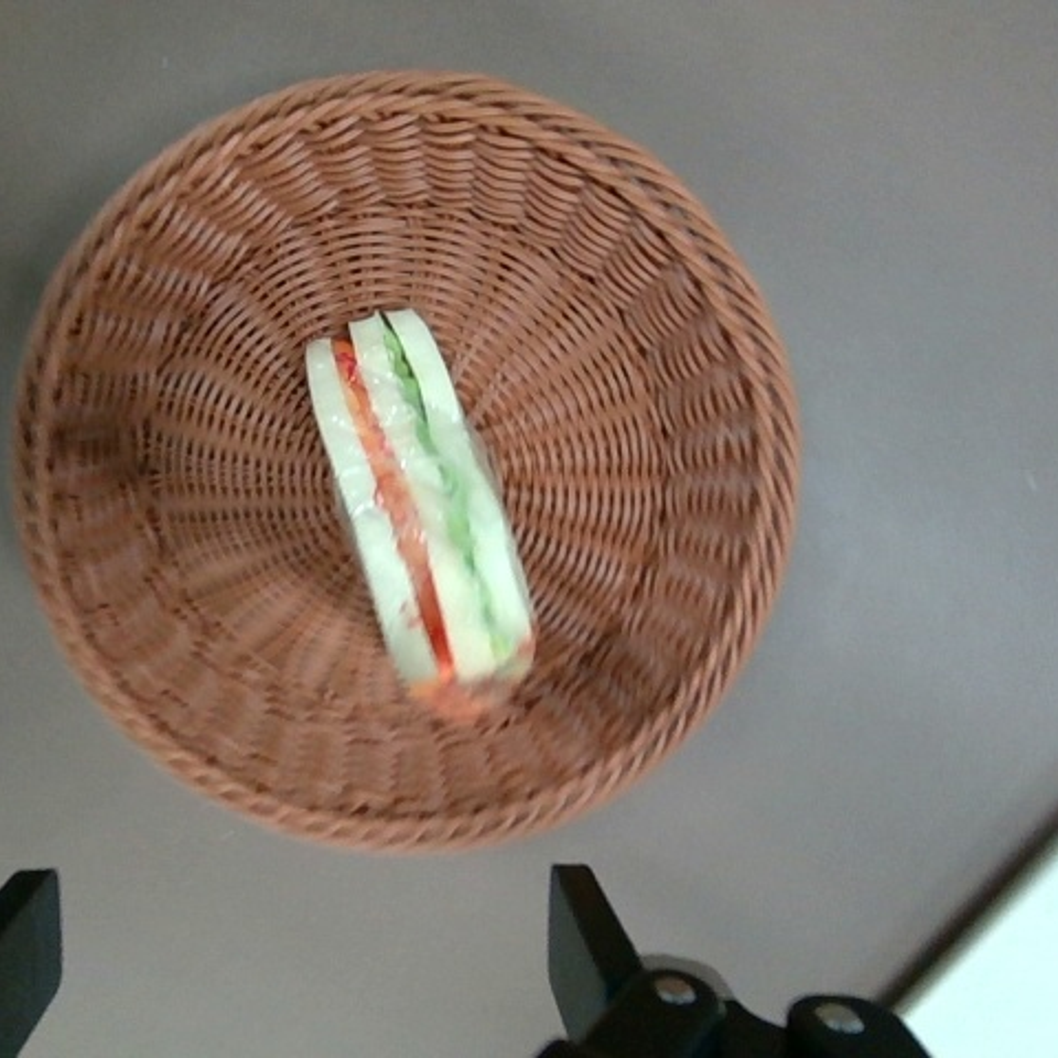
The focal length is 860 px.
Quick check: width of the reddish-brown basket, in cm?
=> 28.9 centimeters
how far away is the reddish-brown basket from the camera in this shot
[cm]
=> 34.1 centimeters
